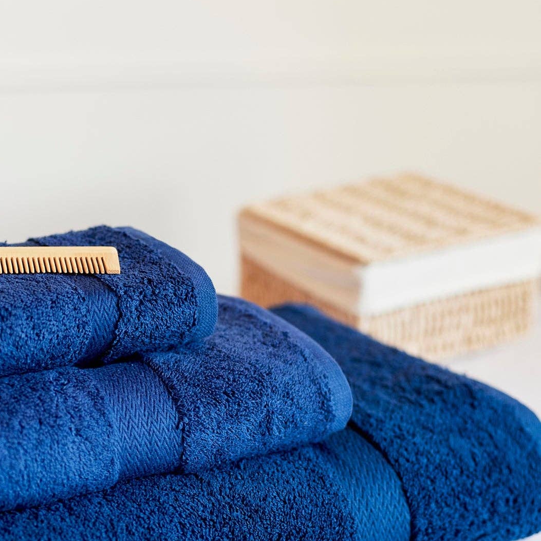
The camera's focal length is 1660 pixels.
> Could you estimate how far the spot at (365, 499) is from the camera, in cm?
84.3
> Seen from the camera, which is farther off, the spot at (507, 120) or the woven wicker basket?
spot at (507, 120)
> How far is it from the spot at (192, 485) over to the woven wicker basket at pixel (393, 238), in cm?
36.0
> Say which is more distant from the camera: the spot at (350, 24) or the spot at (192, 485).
spot at (350, 24)
